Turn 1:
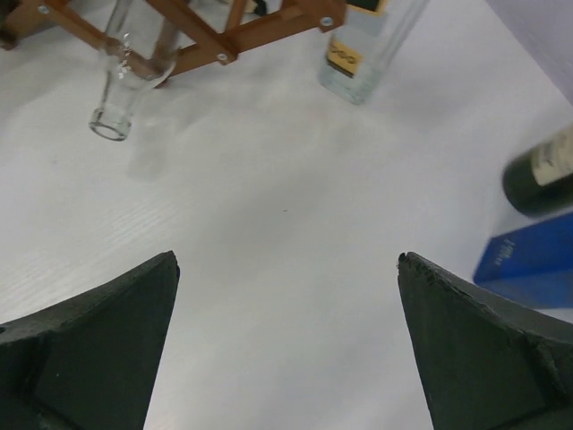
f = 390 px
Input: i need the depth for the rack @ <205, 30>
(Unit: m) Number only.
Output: 0.316
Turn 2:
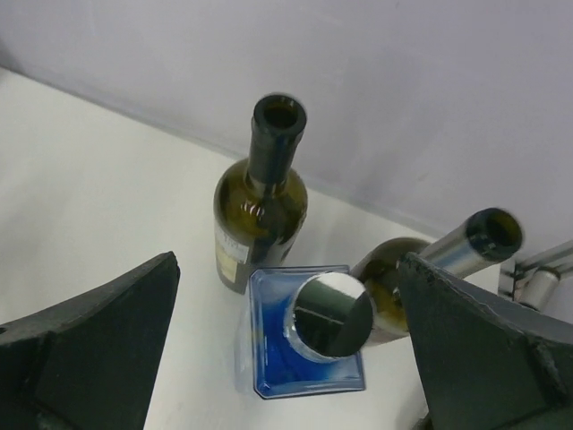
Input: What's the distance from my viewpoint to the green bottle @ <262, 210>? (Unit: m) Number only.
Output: 0.278
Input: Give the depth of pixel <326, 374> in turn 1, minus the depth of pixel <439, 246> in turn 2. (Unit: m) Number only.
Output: 0.121
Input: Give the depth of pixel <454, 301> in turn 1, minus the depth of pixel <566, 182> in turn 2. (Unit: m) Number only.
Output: -0.299
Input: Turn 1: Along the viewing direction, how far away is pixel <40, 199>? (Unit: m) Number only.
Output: 0.365
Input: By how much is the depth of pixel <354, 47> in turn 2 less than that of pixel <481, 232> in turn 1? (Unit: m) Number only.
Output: 0.072
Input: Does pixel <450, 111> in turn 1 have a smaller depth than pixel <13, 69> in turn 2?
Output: Yes
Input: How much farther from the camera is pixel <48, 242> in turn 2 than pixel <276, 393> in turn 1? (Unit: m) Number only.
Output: 0.103
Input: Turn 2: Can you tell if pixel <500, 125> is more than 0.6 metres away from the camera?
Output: No
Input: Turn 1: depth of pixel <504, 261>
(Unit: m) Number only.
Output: 0.365
